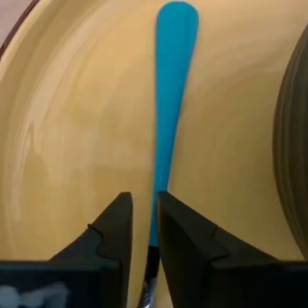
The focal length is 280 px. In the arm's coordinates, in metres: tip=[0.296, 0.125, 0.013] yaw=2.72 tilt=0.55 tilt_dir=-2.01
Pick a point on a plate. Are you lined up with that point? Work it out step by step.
Plate: at (55, 146)
Where the gripper would land: (140, 202)
Error right in the picture ~ -0.037 m
Error up in the picture ~ 0.024 m
Picture right, in the arm's axes = (cos(yaw), sin(yaw)) = (cos(2.72), sin(2.72)) = (-0.912, 0.409)
Picture up, in the arm's axes = (-sin(yaw), cos(yaw)) = (-0.409, -0.912)
Move = error right * picture right + error up * picture up = -0.037 * (-0.912, 0.409) + 0.024 * (-0.409, -0.912) = (0.024, -0.037) m
New position = tip + move = (0.296, 0.125) + (0.024, -0.037) = (0.320, 0.088) m
Distance to move = sqrt(0.024**2 + (-0.037)**2) = 0.044 m
Lined up (within 0.02 m)? 0.044 >= 0.02, so no
